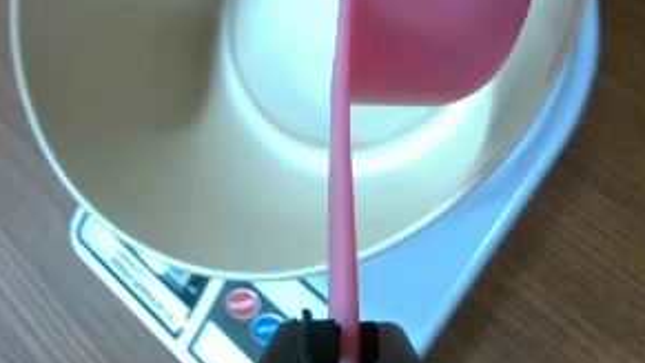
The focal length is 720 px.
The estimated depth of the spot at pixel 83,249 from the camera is 12.2 inches.
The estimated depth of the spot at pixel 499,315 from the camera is 9.8 inches.
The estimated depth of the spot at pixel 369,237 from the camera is 6.6 inches.
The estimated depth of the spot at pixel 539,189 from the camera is 9.6 inches.
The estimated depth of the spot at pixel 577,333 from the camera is 9.4 inches.
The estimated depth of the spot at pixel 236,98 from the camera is 10.0 inches.
